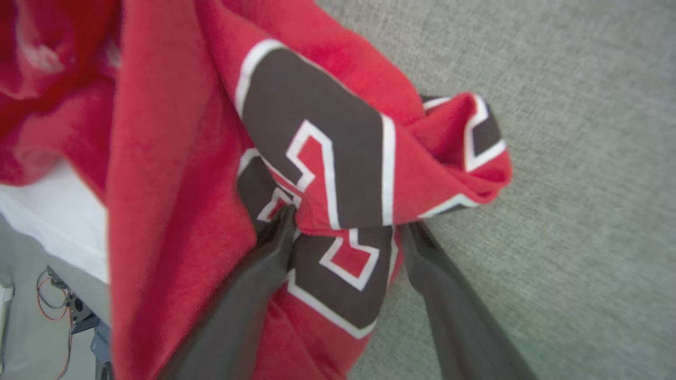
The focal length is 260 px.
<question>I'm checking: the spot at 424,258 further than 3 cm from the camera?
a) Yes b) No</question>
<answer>a</answer>
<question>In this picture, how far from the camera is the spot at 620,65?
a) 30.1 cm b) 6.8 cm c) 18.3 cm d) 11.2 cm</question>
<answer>b</answer>
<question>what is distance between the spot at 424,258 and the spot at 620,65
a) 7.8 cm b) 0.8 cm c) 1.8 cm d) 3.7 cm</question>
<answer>a</answer>
